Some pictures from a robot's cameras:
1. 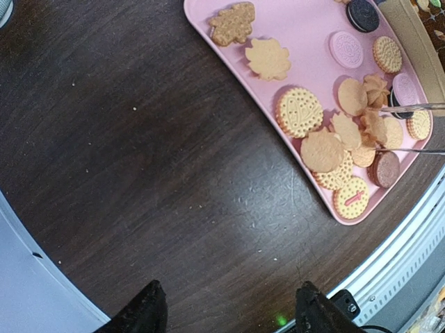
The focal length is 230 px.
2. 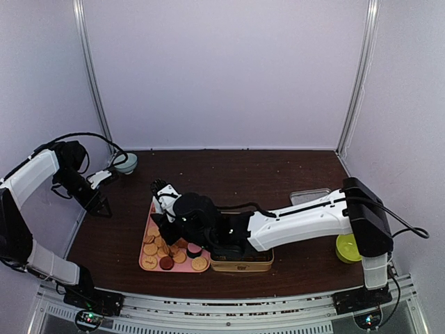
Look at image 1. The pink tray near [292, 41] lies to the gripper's right.
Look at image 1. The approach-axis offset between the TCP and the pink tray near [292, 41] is 179mm.
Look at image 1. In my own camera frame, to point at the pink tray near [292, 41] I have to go up.
